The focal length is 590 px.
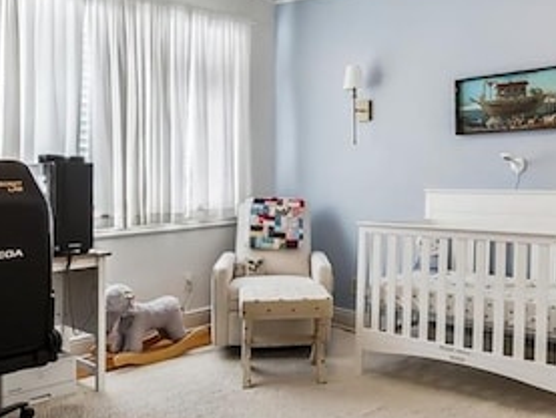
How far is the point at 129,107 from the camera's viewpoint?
12.5 ft

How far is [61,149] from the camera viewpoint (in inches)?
141

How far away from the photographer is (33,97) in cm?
346

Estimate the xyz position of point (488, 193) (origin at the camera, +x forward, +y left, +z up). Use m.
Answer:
(3.49, -1.30, 0.10)

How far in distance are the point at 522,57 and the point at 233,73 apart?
2079mm

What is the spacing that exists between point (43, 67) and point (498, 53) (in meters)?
2.68

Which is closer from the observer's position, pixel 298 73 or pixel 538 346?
pixel 538 346

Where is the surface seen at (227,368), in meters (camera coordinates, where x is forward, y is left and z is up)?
(3.44, 0.26, -0.89)

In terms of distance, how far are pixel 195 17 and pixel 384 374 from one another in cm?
269

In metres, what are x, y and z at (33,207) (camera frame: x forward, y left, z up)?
(2.30, 0.88, 0.01)

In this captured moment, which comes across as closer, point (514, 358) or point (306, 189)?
point (514, 358)

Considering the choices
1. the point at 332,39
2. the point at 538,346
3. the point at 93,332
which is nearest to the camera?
the point at 538,346

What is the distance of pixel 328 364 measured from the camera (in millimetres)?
3476

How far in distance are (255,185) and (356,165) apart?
2.80 ft

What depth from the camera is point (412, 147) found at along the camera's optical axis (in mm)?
3936

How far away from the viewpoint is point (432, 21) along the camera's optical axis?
3765mm

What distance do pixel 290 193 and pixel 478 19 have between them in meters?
1.98

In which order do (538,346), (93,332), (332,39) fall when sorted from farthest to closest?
(332,39)
(93,332)
(538,346)

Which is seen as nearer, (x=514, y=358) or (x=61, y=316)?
(x=514, y=358)

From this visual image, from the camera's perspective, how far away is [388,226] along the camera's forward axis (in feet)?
10.3

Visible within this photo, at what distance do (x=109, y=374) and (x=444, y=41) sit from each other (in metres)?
2.83

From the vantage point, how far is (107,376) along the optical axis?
336 cm

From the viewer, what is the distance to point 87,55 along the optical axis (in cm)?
367
